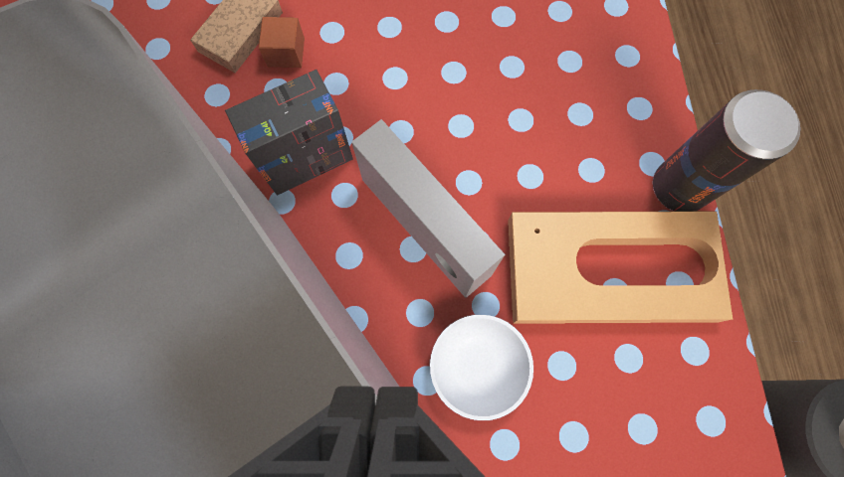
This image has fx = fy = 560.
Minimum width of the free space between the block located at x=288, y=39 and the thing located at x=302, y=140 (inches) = 2.8 inches
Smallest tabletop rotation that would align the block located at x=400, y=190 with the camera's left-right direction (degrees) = 50°
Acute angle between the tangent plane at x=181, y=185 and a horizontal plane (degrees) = 90°
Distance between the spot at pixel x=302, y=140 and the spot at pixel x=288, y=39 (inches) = 5.2 inches
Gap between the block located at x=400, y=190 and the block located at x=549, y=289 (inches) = 0.7 inches
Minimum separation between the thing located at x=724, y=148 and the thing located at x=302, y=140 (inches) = 10.9 inches
